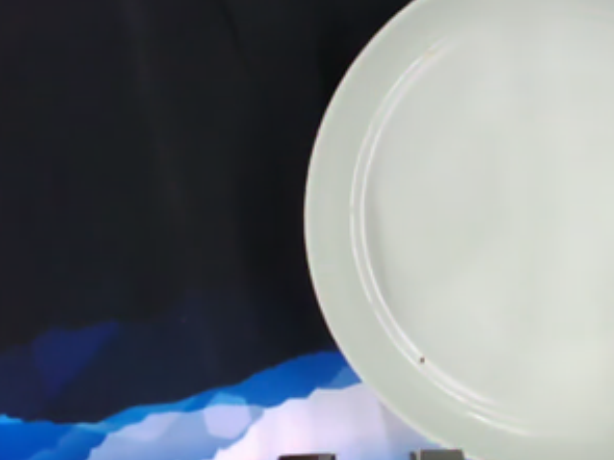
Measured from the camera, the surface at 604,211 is 14.5 inches away.
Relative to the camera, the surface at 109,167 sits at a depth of 15.2 inches.
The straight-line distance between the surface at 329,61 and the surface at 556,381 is 6.2 inches.
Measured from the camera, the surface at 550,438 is 14.3 inches away.
